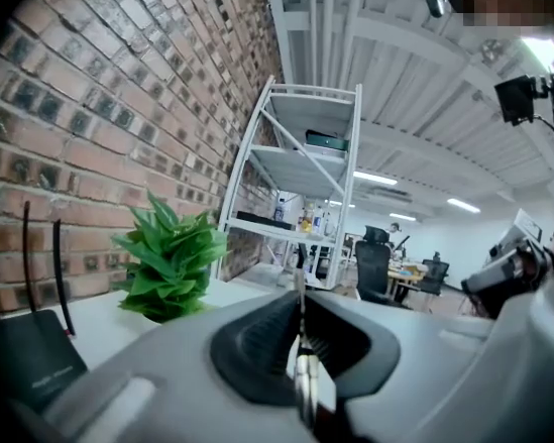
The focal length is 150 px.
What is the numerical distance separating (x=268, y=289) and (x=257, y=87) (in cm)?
130.2

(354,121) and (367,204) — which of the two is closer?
(354,121)

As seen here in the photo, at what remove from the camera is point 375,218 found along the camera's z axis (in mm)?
4302

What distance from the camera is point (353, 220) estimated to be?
4451mm

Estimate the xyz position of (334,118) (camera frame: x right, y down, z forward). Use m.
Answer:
(0.381, -0.711, 0.871)

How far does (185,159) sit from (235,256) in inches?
29.09

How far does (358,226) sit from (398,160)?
240.3 cm

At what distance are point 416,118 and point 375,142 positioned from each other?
0.723 m

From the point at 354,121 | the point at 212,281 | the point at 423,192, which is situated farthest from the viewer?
the point at 423,192

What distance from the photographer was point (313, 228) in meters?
1.134

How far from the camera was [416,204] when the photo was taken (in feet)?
11.705

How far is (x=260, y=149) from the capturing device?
0.783 m

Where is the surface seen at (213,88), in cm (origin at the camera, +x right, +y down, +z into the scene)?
(-26.9, -52.8, 47.3)

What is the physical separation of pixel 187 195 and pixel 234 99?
516mm

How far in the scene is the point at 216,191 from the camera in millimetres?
715

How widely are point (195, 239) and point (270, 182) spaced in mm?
1198

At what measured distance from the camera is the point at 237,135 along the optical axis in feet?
2.468

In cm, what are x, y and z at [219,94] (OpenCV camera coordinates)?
(-25.8, -53.5, 51.7)

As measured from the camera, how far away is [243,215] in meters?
0.797

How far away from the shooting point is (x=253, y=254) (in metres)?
1.419

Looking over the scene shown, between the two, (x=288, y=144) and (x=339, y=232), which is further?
(x=288, y=144)

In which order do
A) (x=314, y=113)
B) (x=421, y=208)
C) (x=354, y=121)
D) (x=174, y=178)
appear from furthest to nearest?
(x=421, y=208) > (x=314, y=113) > (x=354, y=121) > (x=174, y=178)

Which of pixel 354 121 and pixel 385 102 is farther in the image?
pixel 385 102
